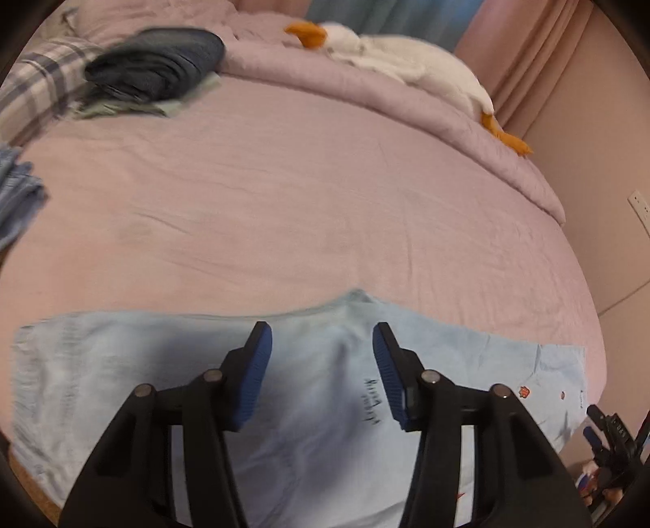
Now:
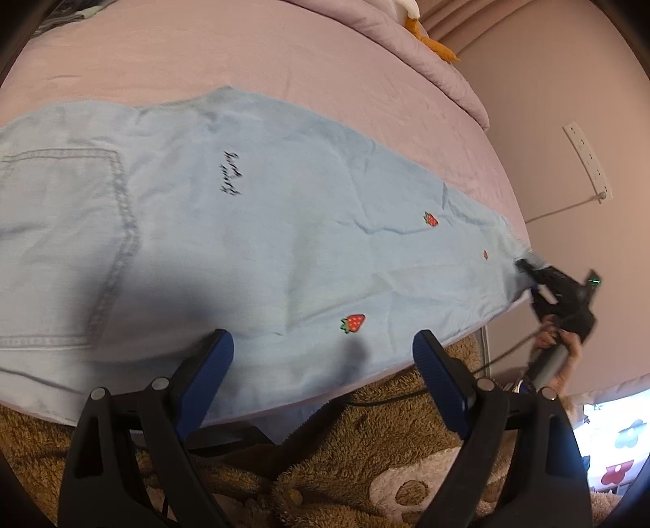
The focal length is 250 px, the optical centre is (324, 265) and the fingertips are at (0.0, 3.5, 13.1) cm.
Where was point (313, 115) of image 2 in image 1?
[445, 327]
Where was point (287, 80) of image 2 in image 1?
[408, 255]
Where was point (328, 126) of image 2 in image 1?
[456, 334]
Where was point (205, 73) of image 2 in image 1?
[328, 253]
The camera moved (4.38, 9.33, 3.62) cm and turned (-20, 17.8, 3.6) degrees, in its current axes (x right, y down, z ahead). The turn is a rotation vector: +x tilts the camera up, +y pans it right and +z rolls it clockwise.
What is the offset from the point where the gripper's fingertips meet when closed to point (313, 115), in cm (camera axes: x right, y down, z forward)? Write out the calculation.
In image 1: (445, 327)
Lens distortion: too large to triangulate
Depth by eye ≈ 18.4 cm
Right of the camera ≈ -0.9 cm
Down from the camera ≈ -12.8 cm
Offset = (right, down, depth) - fingertips = (-0.9, -12.8, 18.4) - (0.0, 3.5, 13.1) = (-0.9, -16.3, 5.3) cm
Would the fingertips close on that exact spot? no
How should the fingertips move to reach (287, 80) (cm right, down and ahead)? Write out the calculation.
In image 1: (408, 255)
Lens distortion: too large to triangulate
Depth by eye ≈ 20.7 cm
Right of the camera ≈ -3.8 cm
Down from the camera ≈ -19.5 cm
Offset = (right, down, depth) - fingertips = (-3.8, -19.5, 20.7) - (0.0, 3.5, 13.1) = (-3.8, -23.0, 7.6) cm
Would the fingertips close on that exact spot? no
